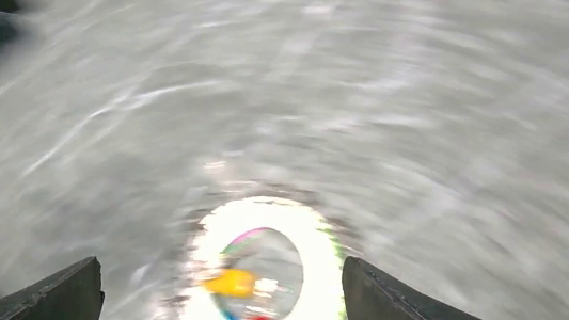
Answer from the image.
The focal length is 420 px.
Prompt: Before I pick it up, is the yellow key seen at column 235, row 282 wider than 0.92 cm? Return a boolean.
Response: True

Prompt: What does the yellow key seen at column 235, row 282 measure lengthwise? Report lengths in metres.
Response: 0.040 m.

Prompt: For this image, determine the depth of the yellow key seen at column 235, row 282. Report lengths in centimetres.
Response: 35.2 cm.

